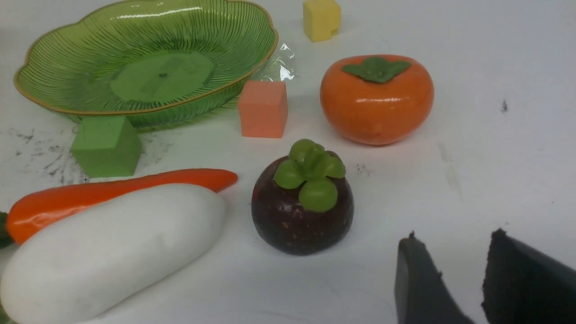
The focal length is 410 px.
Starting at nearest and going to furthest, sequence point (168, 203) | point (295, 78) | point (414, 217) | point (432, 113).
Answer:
point (168, 203), point (414, 217), point (432, 113), point (295, 78)

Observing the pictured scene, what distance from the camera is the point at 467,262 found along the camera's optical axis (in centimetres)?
24.8

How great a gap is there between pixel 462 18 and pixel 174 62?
1.119 ft

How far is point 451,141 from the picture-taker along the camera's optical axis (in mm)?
330

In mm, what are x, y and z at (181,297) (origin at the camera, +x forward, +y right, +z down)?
(240, -68, 75)

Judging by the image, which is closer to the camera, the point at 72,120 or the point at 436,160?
the point at 436,160

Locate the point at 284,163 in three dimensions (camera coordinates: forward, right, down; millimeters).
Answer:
(232, -7, -3)

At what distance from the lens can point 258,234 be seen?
0.271 meters

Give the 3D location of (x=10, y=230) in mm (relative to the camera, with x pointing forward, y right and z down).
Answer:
(248, -173, 37)

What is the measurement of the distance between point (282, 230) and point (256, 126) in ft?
0.421

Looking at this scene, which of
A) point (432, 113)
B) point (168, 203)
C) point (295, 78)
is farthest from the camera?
point (295, 78)

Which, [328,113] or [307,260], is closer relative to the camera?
[307,260]

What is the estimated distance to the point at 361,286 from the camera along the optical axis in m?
0.239

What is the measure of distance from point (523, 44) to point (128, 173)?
414 mm

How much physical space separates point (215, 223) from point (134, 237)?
0.165 feet

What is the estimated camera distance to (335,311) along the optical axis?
0.752ft

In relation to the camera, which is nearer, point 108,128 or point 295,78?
point 108,128

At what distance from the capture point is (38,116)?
387mm

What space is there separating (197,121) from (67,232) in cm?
17.3

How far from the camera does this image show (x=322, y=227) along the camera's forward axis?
0.755 ft

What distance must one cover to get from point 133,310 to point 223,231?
0.070 m

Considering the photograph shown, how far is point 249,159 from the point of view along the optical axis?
326 mm

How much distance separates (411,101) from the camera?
0.293m
